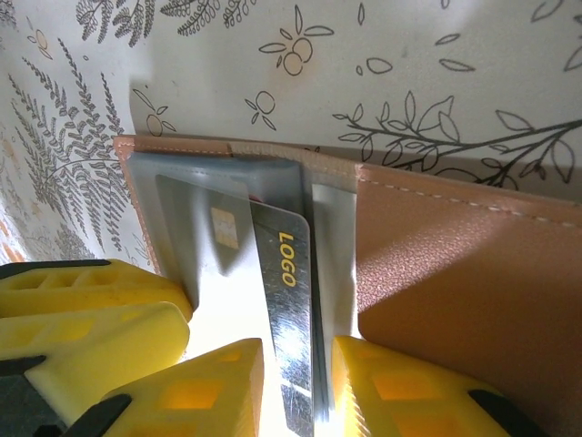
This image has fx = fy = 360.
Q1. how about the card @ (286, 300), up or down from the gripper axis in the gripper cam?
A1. up

